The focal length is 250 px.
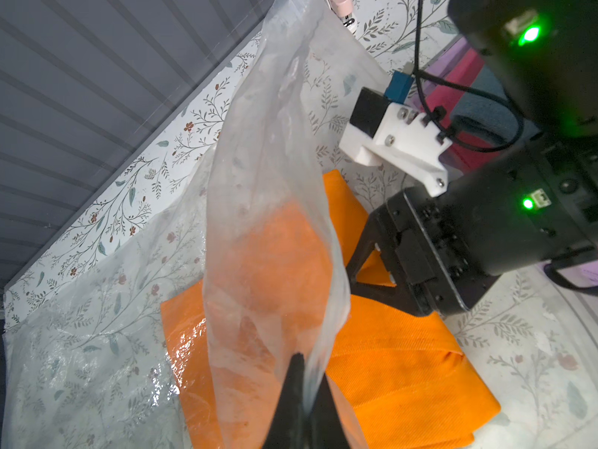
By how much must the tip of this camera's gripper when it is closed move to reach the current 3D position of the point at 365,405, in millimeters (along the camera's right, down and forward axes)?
(55, 95, 119)

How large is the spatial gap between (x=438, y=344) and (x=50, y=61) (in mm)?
563

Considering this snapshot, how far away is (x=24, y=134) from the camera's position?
15.39 inches

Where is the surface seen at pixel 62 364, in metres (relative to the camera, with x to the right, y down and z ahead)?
(-0.373, 0.207, 0.404)

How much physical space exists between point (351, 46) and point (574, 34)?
0.338m

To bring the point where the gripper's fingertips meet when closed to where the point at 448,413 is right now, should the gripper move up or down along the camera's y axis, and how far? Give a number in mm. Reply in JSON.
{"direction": "down", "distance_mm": 89}

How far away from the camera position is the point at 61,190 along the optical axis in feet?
1.569

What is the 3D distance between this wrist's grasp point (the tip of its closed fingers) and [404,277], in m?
0.079

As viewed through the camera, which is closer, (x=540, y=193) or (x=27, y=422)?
(x=540, y=193)

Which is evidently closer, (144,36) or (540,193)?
(540,193)

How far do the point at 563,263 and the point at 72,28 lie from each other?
548mm

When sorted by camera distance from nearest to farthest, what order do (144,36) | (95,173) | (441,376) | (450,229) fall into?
(450,229) < (441,376) < (144,36) < (95,173)

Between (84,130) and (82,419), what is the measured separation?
41.7 cm

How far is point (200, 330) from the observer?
0.311 metres

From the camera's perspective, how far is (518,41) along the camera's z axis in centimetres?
7.3

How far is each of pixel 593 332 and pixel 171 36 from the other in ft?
1.980

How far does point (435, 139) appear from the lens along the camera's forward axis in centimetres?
16.0

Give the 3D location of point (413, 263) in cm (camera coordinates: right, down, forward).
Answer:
(6.2, 2.0, 13.5)

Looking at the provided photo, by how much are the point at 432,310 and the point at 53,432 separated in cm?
55.3

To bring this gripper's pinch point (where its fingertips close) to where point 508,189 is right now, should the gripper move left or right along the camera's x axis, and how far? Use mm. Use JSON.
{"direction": "right", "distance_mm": 96}

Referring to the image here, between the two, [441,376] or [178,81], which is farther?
[178,81]

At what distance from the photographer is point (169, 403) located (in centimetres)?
32.0

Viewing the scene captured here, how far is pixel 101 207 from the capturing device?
0.463m

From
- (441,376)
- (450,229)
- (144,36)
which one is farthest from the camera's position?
(144,36)

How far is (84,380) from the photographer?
380mm

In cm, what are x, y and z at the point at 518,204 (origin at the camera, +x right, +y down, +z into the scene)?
(10.0, -0.9, 11.2)

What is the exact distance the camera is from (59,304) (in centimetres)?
44.2
